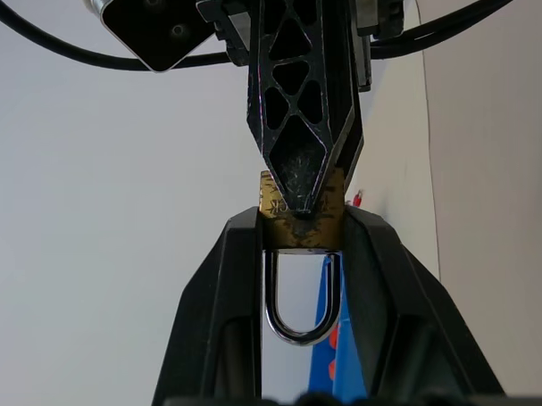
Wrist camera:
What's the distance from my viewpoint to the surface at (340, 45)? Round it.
8 cm.

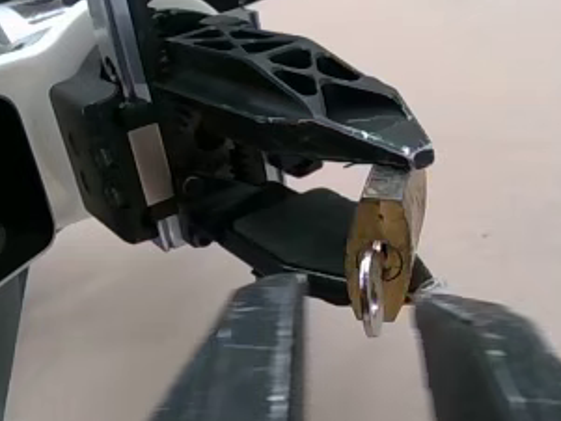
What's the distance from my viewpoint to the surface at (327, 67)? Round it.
17 cm.

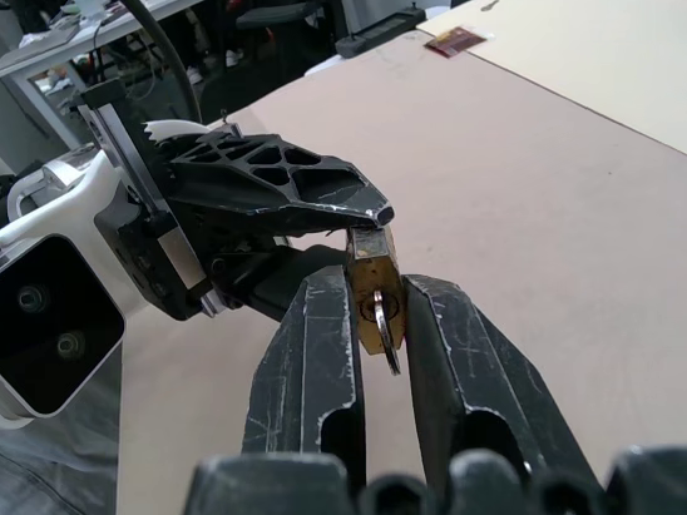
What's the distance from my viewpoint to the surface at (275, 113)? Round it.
58 cm.

